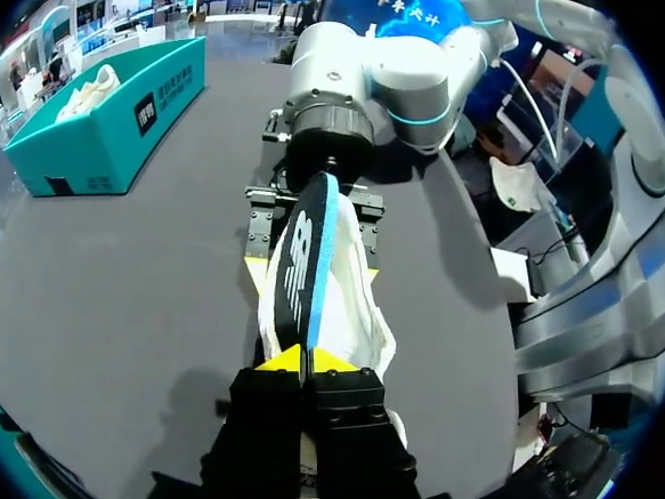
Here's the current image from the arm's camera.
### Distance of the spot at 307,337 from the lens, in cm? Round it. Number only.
11

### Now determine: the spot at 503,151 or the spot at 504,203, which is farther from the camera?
spot at 503,151

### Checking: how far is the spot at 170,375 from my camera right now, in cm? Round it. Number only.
17

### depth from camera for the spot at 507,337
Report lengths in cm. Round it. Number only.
30

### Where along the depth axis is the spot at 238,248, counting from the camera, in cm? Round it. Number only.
26

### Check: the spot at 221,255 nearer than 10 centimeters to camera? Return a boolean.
false

